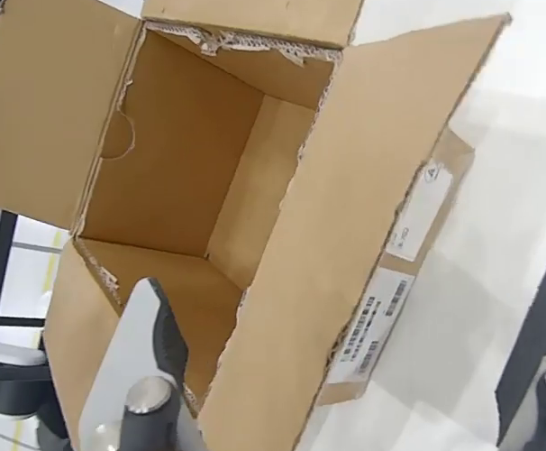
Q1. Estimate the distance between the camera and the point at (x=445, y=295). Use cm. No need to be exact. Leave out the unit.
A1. 33

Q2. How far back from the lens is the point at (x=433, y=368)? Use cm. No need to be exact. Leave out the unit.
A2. 33

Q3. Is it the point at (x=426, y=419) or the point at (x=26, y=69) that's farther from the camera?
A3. point at (x=26, y=69)

